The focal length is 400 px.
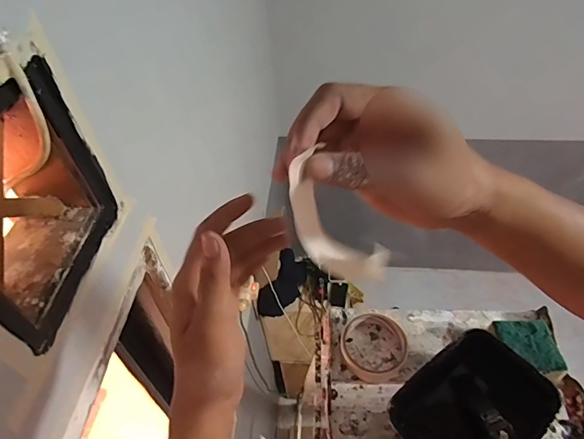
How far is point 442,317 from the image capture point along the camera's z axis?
559 mm

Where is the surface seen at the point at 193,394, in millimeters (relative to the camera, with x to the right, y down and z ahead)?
(-69, 122, 279)

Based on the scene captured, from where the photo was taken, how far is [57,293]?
0.42 metres

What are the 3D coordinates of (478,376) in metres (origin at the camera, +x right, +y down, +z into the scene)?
(0.217, 0.183, 0.464)

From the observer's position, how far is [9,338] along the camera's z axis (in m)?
0.35

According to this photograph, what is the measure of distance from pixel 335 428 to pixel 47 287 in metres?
0.36

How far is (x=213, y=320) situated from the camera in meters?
0.27

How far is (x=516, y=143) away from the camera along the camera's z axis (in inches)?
84.09

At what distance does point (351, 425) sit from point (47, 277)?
14.89 inches

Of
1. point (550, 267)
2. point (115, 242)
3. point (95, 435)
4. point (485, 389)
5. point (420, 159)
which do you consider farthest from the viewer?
point (95, 435)

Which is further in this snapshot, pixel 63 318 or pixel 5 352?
pixel 63 318

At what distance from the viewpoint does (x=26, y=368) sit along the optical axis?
1.222 ft

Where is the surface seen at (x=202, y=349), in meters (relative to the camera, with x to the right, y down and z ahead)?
(-0.061, 0.088, 0.271)

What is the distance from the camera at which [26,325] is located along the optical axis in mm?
377

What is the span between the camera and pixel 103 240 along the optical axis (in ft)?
1.65

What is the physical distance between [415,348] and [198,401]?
346 mm

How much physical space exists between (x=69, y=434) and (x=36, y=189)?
11.07 inches

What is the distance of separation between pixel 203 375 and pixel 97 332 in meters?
0.28

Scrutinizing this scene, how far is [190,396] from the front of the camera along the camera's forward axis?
280mm

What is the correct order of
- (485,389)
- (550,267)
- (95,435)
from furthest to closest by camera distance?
(95,435), (485,389), (550,267)

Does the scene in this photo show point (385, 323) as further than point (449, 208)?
Yes

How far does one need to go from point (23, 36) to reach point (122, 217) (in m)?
0.24
